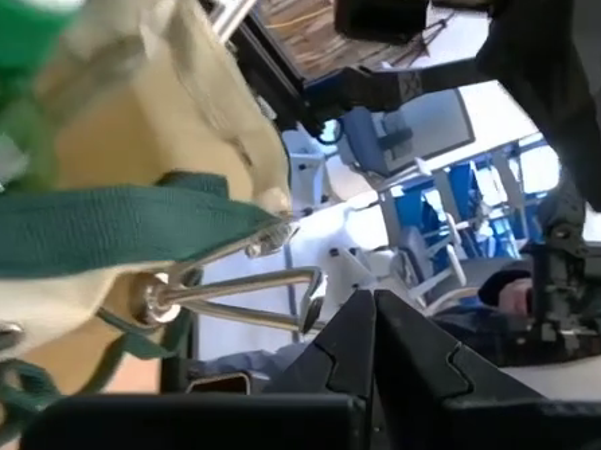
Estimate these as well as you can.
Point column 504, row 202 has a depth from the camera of three hundred forty centimetres.
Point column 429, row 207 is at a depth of three hundred forty-nine centimetres.
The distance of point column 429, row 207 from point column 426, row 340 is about three hundred fifty-seven centimetres.
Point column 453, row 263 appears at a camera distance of three hundred twenty-three centimetres.
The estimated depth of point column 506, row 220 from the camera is three hundred thirty-nine centimetres.
